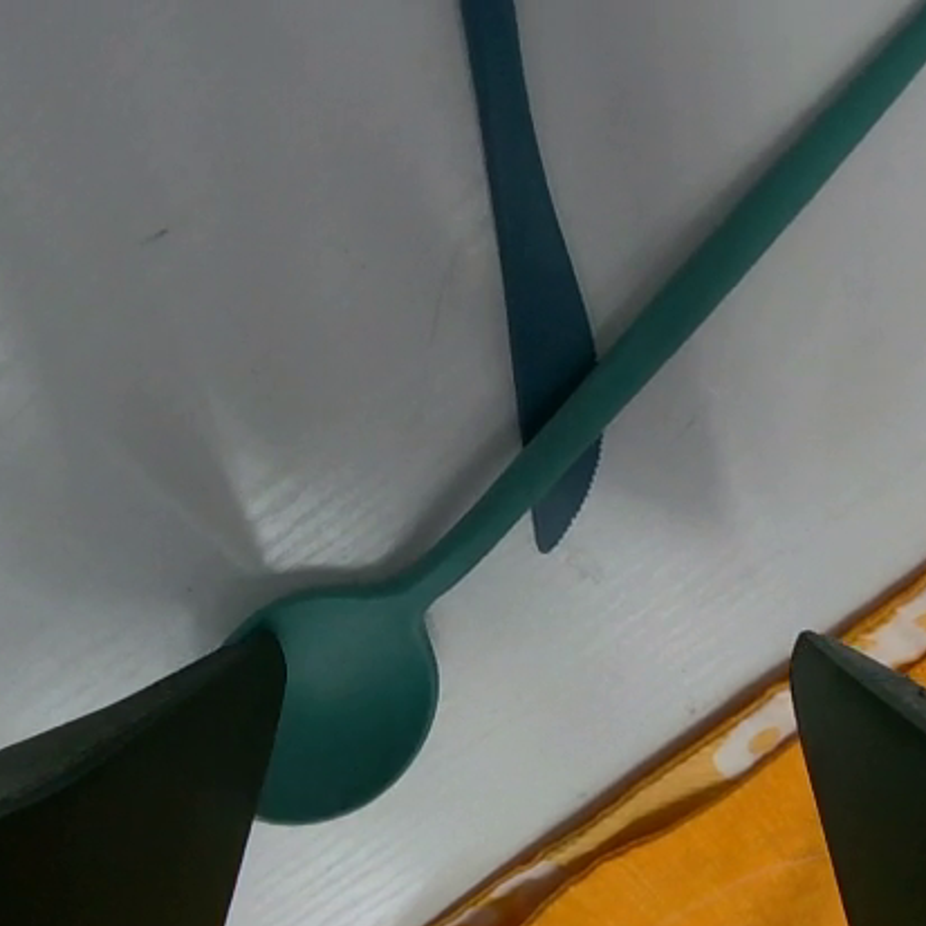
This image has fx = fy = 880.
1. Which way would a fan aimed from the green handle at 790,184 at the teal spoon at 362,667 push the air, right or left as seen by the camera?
left
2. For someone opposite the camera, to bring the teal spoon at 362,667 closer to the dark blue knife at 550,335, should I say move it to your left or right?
left
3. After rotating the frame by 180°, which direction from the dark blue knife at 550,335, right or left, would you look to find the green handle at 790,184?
left
